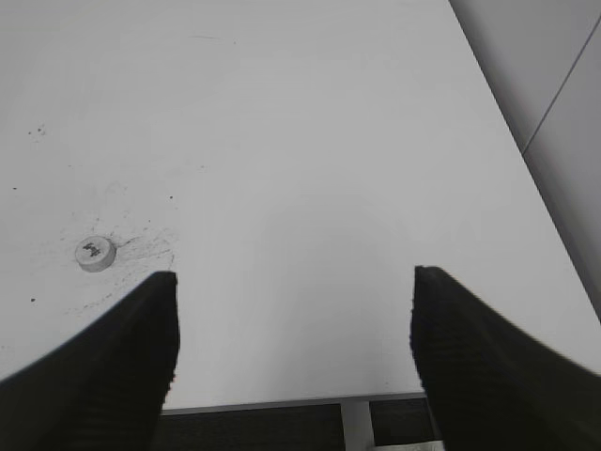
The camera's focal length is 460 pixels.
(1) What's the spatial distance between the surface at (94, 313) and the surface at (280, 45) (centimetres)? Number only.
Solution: 37.0
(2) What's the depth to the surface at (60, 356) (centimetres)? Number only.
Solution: 8.0
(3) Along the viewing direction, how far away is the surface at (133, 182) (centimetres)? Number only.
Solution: 43.5
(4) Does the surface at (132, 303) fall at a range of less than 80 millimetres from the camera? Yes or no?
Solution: no
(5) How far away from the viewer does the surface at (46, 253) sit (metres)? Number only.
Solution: 0.390
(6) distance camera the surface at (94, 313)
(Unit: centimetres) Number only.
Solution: 36.0
